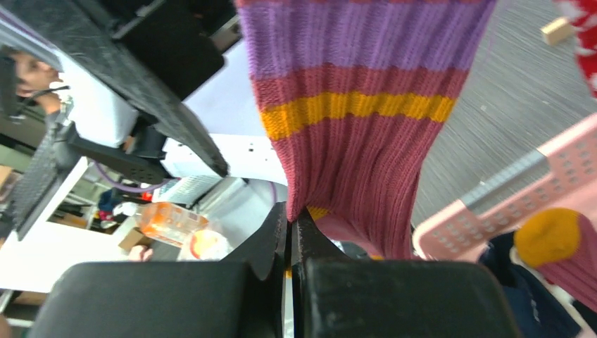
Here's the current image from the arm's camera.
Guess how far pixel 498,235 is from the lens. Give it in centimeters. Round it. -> Somewhere near 32 cm.
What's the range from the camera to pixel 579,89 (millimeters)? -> About 350 mm from the camera.
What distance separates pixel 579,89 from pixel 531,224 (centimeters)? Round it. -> Best guess: 19 cm.
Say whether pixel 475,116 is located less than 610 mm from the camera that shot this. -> Yes.
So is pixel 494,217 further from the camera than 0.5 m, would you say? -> No.
